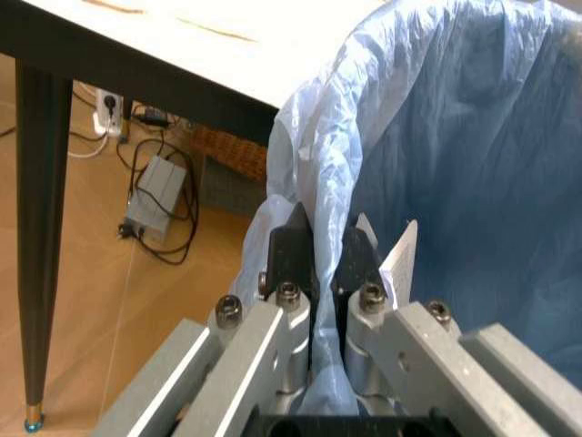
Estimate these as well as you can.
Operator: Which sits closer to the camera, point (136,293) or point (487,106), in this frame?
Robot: point (487,106)
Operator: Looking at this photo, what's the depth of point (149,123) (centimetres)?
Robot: 123.3
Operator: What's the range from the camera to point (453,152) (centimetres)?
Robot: 19.9
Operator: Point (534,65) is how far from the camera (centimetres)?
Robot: 17.0
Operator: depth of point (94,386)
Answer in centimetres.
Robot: 72.8
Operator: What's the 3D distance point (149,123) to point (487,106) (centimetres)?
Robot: 129.2
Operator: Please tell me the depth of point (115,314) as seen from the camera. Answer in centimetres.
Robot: 82.8
